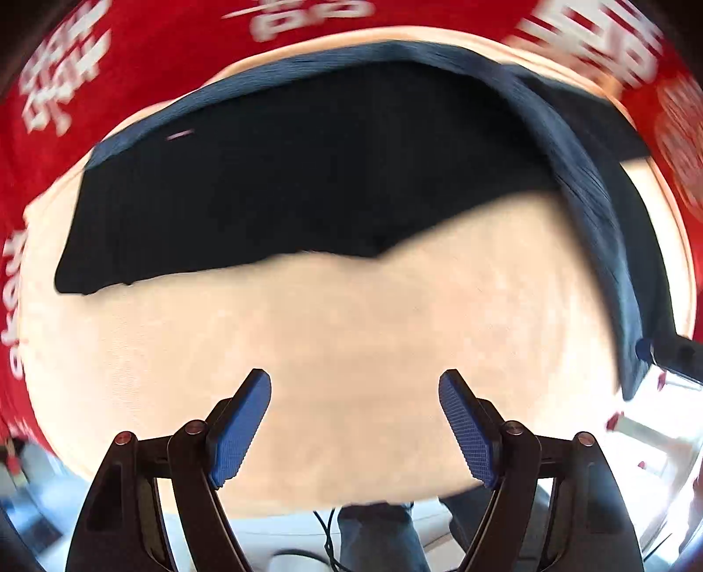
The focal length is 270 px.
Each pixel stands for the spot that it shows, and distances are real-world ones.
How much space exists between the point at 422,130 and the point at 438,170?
0.042 metres

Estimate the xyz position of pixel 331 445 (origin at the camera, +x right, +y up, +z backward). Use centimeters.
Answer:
(-1.8, -11.3, -18.8)

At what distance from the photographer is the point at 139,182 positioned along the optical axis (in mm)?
192

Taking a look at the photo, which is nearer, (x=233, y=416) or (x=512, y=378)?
(x=233, y=416)

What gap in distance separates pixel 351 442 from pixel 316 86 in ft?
0.998

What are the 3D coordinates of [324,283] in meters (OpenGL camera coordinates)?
(-0.021, 0.011, -0.189)

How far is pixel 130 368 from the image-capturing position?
18.2cm

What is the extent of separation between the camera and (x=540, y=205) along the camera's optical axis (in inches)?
7.40

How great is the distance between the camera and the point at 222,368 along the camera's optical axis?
0.185m

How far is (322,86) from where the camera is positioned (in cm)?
19.0

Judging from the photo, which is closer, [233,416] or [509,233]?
[233,416]

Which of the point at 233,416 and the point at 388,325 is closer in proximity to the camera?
the point at 233,416

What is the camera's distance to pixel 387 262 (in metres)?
0.188

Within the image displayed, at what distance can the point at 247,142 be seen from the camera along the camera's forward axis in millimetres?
196

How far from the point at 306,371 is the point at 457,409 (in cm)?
12.2

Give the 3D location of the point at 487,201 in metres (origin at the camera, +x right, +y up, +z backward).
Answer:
(0.105, 0.077, -0.188)

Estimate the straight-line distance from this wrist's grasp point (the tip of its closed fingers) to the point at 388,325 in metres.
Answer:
0.064

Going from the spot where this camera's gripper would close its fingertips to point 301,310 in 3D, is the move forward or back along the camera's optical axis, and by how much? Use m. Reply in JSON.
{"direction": "forward", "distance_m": 0.058}

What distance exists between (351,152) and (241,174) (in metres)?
0.092

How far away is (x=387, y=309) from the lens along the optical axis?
188 millimetres

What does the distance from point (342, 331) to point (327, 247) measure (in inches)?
2.33

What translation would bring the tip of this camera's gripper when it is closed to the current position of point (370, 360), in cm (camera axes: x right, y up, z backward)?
(1.1, -0.8, -5.8)

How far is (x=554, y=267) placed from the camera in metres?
0.187

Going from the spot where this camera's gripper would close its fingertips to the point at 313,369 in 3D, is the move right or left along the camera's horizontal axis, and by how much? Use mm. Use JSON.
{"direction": "left", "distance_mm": 29}

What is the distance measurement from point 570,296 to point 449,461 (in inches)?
7.02
